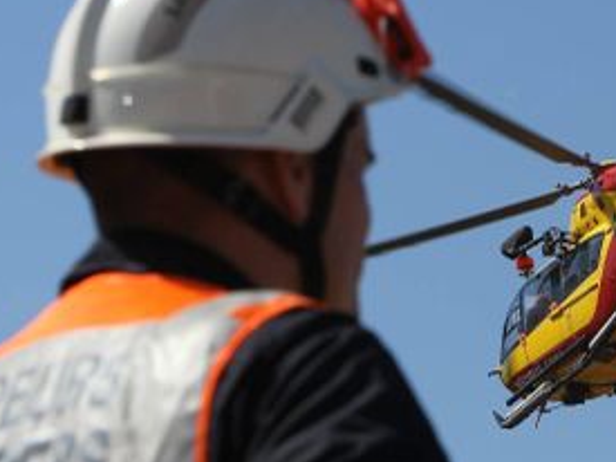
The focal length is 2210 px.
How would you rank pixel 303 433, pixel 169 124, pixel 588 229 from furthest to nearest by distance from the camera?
pixel 588 229 > pixel 169 124 > pixel 303 433

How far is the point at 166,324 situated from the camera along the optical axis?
2.49 metres

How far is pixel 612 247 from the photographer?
1294 inches

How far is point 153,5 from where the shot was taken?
108 inches

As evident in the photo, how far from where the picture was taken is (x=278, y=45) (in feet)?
8.77

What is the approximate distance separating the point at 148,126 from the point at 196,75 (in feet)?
0.28

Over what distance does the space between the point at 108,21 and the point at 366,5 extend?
34 cm

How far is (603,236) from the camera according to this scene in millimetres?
33374

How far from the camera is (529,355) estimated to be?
35012mm

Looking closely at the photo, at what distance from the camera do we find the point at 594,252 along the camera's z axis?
110 feet

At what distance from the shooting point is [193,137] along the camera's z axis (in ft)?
8.67

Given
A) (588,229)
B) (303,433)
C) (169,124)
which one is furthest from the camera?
(588,229)

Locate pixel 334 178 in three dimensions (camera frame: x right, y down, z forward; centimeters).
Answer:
(3, -7, 276)

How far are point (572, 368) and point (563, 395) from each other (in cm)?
147

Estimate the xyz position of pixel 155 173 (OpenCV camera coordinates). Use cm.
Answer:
(-19, -7, 271)

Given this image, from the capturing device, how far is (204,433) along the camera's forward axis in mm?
2307

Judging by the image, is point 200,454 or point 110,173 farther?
point 110,173

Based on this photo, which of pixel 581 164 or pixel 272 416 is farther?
pixel 581 164

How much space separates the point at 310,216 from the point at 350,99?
15cm

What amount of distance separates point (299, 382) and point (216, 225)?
17.3 inches

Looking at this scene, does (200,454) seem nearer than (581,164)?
Yes

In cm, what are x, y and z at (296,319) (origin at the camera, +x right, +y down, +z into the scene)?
(-1, 9, 236)

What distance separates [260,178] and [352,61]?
19 centimetres
